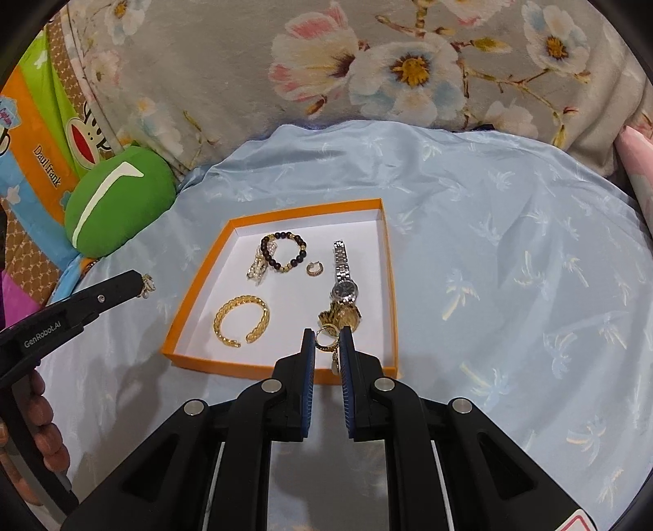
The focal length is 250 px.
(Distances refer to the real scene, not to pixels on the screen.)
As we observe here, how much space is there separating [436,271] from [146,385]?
0.328 meters

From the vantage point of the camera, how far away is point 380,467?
0.130 m

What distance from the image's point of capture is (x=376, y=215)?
0.982ft

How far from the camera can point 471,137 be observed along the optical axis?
36.2 cm

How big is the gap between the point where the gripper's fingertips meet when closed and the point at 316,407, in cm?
7.4

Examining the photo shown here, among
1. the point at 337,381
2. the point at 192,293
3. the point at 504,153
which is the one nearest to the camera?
the point at 337,381

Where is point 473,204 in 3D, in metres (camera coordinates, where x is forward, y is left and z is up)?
(0.279, -0.188, 0.092)

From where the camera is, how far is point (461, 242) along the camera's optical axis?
0.822 ft

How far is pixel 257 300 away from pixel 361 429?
0.203 meters

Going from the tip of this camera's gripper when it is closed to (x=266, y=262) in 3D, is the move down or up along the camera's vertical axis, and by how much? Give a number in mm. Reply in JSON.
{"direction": "up", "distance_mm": 51}

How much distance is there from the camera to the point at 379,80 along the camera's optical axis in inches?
13.66

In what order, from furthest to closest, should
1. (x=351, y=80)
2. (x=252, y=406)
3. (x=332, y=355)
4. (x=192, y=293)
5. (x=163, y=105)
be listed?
1. (x=163, y=105)
2. (x=351, y=80)
3. (x=192, y=293)
4. (x=332, y=355)
5. (x=252, y=406)

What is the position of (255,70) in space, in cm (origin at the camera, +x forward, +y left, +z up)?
(34.6, 13.6, 38.5)

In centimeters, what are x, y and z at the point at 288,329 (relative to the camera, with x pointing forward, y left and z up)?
(22.3, 3.6, -4.9)

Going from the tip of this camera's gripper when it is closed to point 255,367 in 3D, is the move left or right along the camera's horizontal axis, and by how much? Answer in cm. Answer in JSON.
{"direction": "left", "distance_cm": 5.4}

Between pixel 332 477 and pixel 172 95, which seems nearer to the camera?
pixel 332 477

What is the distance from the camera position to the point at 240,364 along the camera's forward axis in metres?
0.171

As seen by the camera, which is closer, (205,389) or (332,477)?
(332,477)

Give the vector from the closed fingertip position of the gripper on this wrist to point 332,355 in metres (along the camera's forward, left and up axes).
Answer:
(0.067, -0.002, -0.028)

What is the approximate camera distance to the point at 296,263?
0.277 m

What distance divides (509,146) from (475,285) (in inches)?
13.17

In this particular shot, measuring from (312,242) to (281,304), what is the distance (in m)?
0.092

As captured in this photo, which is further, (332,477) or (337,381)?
(337,381)

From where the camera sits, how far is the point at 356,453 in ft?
0.460

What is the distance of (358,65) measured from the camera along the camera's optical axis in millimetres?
327

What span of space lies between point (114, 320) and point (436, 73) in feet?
2.203

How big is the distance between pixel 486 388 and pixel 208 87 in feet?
2.086
